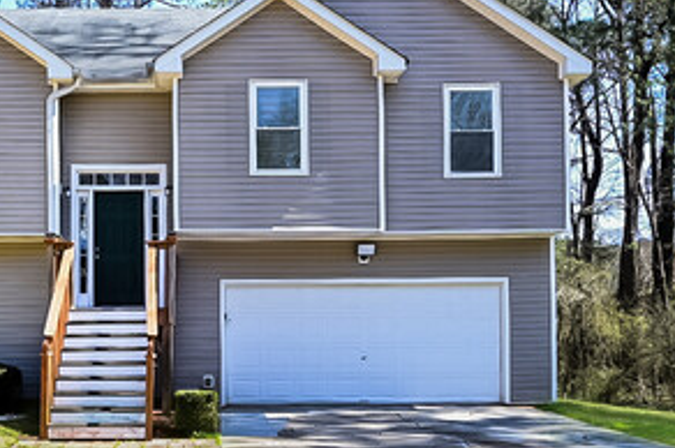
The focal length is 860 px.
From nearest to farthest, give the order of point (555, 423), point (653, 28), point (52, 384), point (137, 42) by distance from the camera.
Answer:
point (52, 384), point (555, 423), point (137, 42), point (653, 28)

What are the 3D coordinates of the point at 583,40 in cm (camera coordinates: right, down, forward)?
(567, -433, 2222)

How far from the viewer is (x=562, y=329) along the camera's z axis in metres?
19.7

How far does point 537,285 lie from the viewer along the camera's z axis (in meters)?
15.2

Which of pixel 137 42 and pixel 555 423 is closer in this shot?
pixel 555 423

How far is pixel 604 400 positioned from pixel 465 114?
740cm

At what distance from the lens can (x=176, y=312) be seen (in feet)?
45.3

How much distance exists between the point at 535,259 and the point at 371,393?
3.57 m

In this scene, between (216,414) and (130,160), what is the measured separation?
5.39m

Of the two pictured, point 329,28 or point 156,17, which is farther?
point 156,17

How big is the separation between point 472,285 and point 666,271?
9.22m

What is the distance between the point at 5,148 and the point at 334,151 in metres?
5.19

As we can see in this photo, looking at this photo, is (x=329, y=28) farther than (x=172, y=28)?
No

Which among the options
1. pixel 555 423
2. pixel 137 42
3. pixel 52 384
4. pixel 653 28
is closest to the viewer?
pixel 52 384

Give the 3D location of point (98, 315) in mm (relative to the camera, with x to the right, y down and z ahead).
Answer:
(-3630, 1383, 12685)

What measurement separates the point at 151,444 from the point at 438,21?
8.76 metres

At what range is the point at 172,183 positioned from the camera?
14157 millimetres

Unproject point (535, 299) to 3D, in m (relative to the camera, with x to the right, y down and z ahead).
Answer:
(3.19, 1.27, 15.20)

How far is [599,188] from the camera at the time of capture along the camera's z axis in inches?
1093

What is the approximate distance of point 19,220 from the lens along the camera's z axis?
12.9 meters

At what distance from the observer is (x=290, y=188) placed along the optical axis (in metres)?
13.7

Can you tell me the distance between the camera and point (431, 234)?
14322 millimetres

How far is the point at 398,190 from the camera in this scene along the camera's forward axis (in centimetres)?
1429
